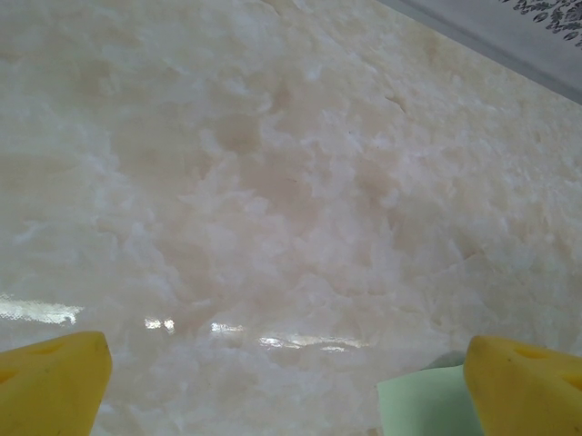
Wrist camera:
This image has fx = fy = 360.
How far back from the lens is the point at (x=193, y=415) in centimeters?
24.0 cm
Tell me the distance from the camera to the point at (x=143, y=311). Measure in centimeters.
23.9 cm
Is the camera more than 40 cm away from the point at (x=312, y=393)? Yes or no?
no
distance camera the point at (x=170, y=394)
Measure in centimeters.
23.7 cm
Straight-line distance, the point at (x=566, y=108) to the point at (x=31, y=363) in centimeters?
63.6 cm
